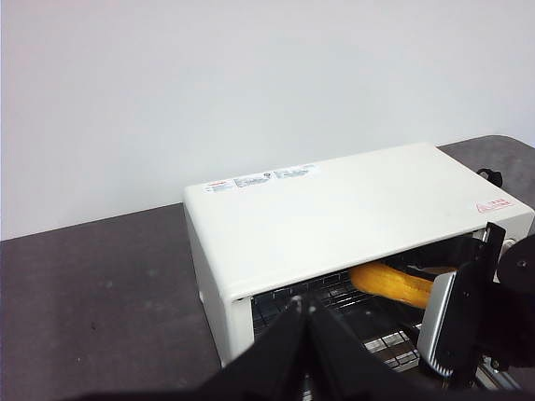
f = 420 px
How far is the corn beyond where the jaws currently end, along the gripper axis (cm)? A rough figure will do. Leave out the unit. 28
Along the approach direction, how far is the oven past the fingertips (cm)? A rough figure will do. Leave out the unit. 35
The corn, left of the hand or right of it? right
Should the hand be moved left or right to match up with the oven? right
